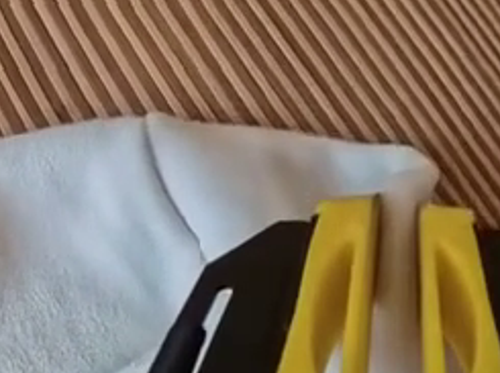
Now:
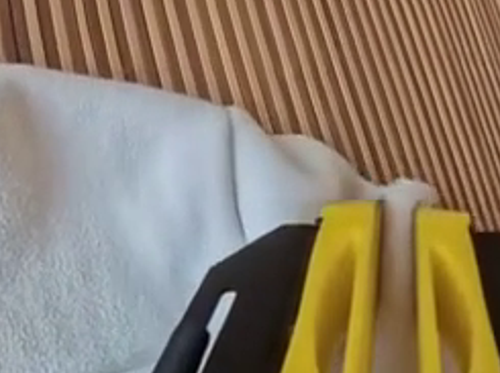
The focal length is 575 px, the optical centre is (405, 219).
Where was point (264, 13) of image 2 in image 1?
out of view
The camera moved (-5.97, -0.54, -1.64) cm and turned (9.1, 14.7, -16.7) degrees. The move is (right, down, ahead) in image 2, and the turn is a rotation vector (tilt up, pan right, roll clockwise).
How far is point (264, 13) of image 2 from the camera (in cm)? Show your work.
In image 1: out of view, so can't triangulate
Estimated depth ≈ 20.5 cm
